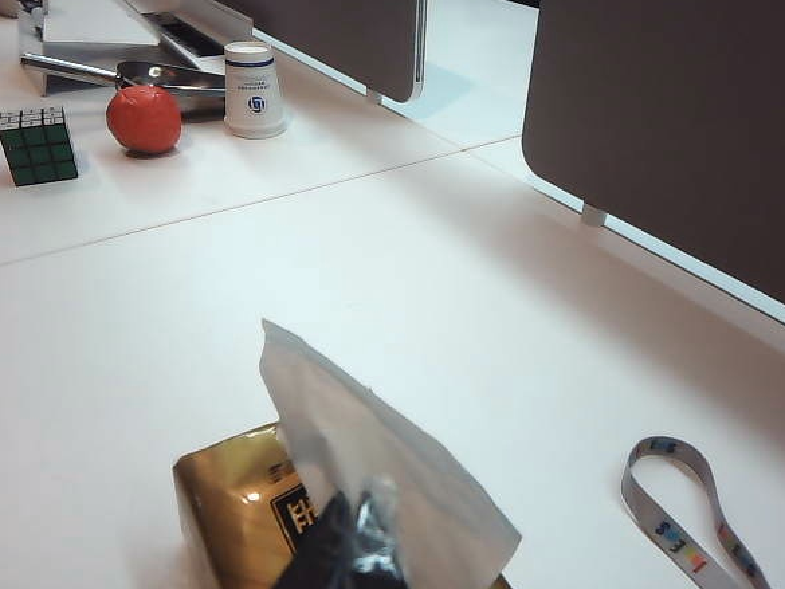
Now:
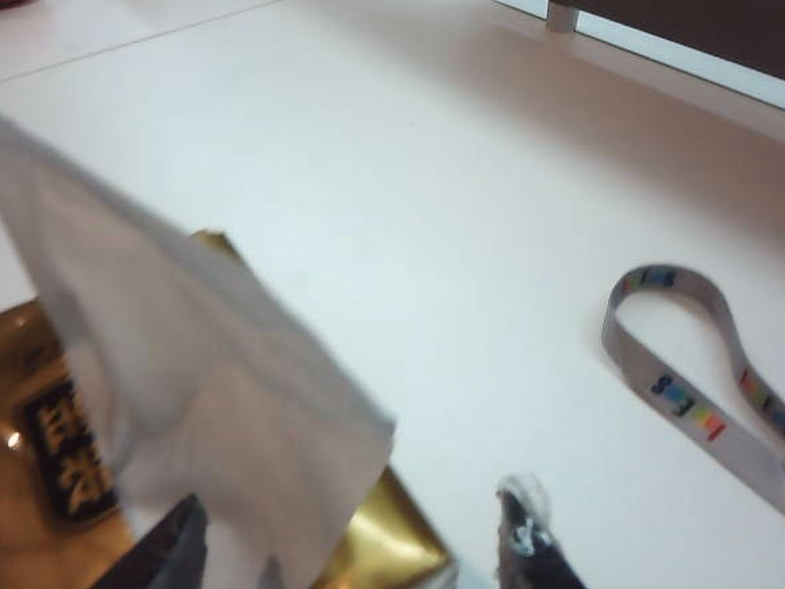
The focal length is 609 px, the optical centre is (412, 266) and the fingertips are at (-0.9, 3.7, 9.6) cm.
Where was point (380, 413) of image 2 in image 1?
[507, 526]
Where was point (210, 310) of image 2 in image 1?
[406, 457]
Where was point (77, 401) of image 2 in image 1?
[311, 502]
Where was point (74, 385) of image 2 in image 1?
[307, 492]
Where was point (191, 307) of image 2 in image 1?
[395, 454]
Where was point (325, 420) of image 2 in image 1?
[474, 532]
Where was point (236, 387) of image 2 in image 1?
[418, 506]
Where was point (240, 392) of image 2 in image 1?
[421, 506]
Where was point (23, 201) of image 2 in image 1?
[290, 378]
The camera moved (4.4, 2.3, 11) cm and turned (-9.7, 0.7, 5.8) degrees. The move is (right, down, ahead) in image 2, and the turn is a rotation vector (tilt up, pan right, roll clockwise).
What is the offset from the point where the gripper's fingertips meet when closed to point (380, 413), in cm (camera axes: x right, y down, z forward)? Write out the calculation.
Match in image 1: (507, 526)
Lens distortion: small
Corrected for the turn = (507, 526) rotated by (9.7, -0.7, -5.8) degrees = (514, 401)
Parallax in x = 514 − 380 = 134 px
Pixels from centre = 514 − 412 = 102 px
Depth = (focal length × move right − pixels from centre × move ahead) / parallax = (609 × 4.4 − 102 × 11) / 134 = (2679.6 − 1122) / 134 = 1557.6 / 134 = 11.6 cm
Right of the camera = (x − centre x) × depth / focal length = (380 − 412) × 11.6 / 609 = -0.6 cm
Down from the camera = (y − centre y) × depth / focal length = (413 − 266) × 11.6 / 609 = 2.8 cm
Offset = (right, down, depth) − fingertips = (-0.6, 2.8, 11.6) − (-0.9, 3.7, 9.6) = (0.3, -0.9, 2.0) cm
Between the fingers? no
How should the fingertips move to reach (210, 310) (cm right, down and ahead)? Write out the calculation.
Match in image 1: (406, 457)
Lens distortion: small
Corrected for the turn = (406, 457) rotated by (9.7, -0.7, -5.8) degrees = (412, 349)
Parallax in x = 412 − 210 = 202 px
Pixels from centre = 412 − 412 = 0 px
Depth = (focal length × move right − pixels from centre × move ahead) / parallax = (609 × 4.4 − 0 × 11) / 202 = (2679.6 − 0) / 202 = 2679.6 / 202 = 13.3 cm
Right of the camera = (x − centre x) × depth / focal length = (210 − 412) × 13.3 / 609 = -4.4 cm
Down from the camera = (y − centre y) × depth / focal length = (310 − 266) × 13.3 / 609 = 1.0 cm
Offset = (right, down, depth) − fingertips = (-4.4, 1.0, 13.3) − (-0.9, 3.7, 9.6) = (-3.5, -2.7, 3.7) cm
Between the fingers? no
